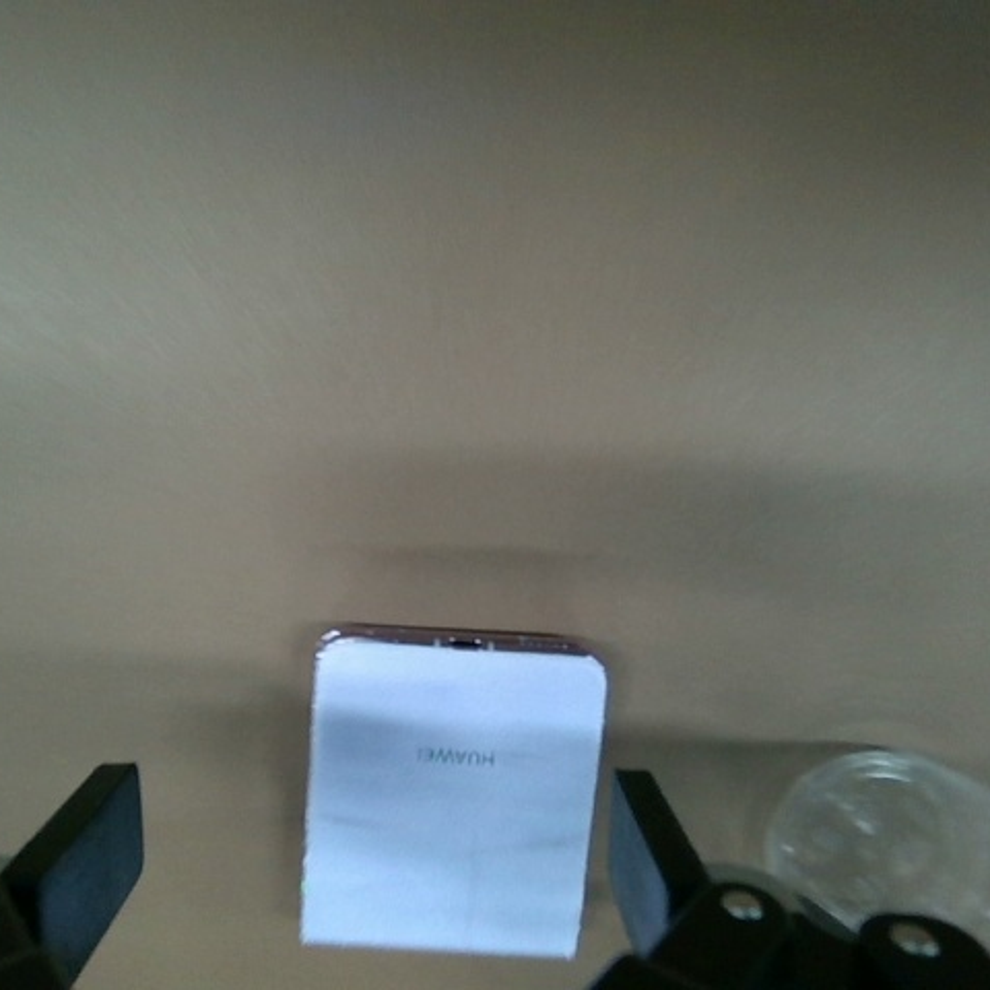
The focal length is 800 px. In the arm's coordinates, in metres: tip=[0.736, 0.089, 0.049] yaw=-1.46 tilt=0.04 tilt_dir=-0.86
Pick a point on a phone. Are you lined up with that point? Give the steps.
Phone: pixel (456, 737)
Spot straight below the gripper: (386, 720)
Gap right in the picture ~ 0.018 m
Gap up in the picture ~ -0.005 m
Picture right, in the arm's axes = (cos(yaw), sin(yaw)) = (cos(-1.46), sin(-1.46)) = (0.111, -0.994)
Picture up, in the arm's axes = (-sin(yaw), cos(yaw)) = (0.994, 0.111)
Move = gap right * picture right + gap up * picture up = 0.018 * (0.111, -0.994) + (-0.005) * (0.994, 0.111) = (-0.003, -0.018) m
New position = tip + move = (0.736, 0.089) + (-0.003, -0.018) = (0.733, 0.071) m
Length of the move = sqrt((-0.003)**2 + (-0.018)**2) = 0.018 m
Lined up (within 0.02 m)? 0.018 < 0.02, so yes
